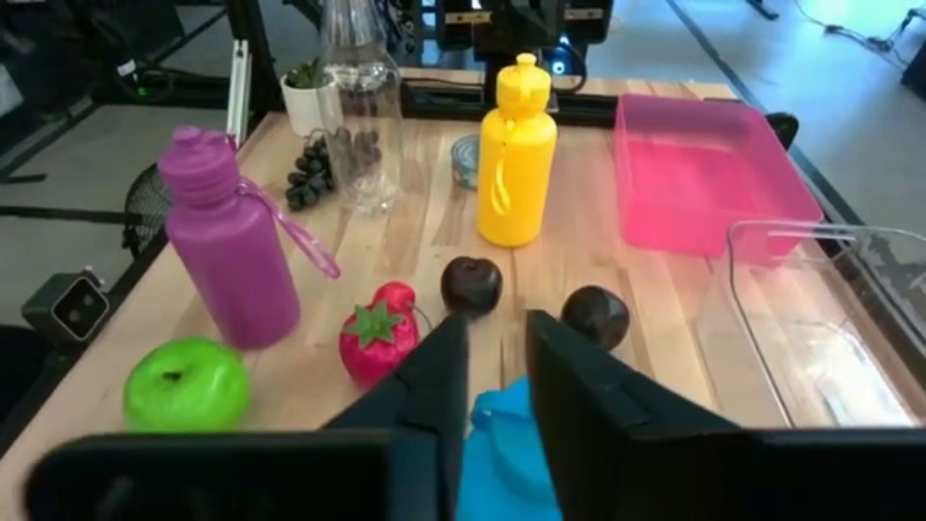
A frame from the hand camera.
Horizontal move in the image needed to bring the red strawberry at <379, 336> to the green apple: left.
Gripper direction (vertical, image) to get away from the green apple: up.
